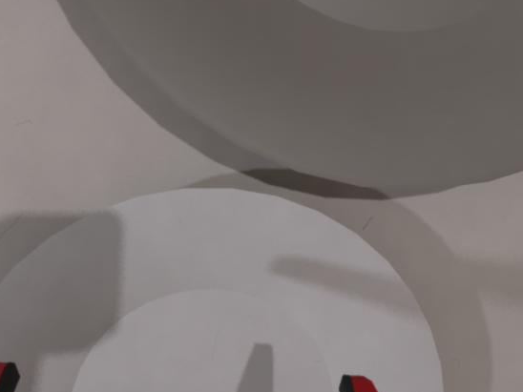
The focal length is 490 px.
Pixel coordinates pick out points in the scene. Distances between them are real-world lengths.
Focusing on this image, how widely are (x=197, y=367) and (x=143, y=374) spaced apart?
0.71 inches

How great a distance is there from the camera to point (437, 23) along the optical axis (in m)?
0.16

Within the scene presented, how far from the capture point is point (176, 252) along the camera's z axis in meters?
0.15

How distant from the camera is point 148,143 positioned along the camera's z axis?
6.16 inches

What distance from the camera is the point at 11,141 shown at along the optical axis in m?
0.15

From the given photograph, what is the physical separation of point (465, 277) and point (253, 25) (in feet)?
0.38

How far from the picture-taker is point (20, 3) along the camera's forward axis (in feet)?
0.47

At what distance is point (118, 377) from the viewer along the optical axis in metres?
0.16

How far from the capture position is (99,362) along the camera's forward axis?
0.528ft

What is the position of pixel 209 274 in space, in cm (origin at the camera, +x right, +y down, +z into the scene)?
(-1.7, 2.5, 15.9)

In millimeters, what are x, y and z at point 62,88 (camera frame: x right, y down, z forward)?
(-62, -33, 150)

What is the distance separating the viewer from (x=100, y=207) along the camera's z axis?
0.16m

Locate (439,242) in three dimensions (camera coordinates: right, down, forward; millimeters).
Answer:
(62, 16, 178)

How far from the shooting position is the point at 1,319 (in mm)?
144
